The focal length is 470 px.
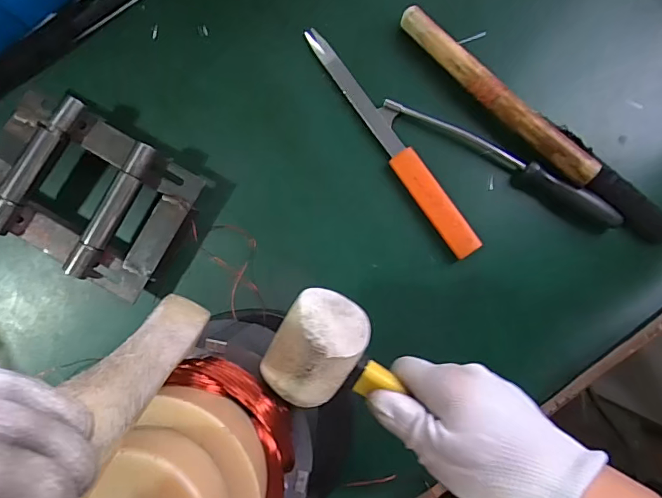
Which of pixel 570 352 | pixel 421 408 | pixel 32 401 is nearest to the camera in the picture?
pixel 32 401

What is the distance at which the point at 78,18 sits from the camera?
18.79 inches

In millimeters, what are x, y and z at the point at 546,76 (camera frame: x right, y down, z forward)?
(213, -170, 464)

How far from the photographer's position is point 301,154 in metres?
0.471

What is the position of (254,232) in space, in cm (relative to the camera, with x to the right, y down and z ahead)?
(-7.6, -1.7, 46.9)

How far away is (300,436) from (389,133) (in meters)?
0.293

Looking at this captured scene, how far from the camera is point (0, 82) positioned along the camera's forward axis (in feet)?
1.582

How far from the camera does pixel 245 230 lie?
1.540ft

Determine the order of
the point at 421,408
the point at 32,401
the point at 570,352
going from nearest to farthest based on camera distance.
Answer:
the point at 32,401 < the point at 421,408 < the point at 570,352

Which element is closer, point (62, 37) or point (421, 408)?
point (421, 408)

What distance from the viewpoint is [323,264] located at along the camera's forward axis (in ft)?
1.519

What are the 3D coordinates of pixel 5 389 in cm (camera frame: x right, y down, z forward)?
(-8.2, 3.5, 11.8)

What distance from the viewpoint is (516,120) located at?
0.442 metres

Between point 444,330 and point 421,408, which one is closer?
point 421,408

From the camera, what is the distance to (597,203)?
439 mm

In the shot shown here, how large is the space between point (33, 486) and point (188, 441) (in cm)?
14.9

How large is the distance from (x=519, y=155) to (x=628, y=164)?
0.382 ft

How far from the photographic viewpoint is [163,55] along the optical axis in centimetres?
48.1

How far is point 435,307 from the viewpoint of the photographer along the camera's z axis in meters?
0.463

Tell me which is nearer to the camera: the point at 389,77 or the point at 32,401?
the point at 32,401

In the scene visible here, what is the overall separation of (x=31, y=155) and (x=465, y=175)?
0.410 meters

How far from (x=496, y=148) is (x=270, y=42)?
0.253 metres

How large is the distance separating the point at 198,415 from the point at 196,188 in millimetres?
254
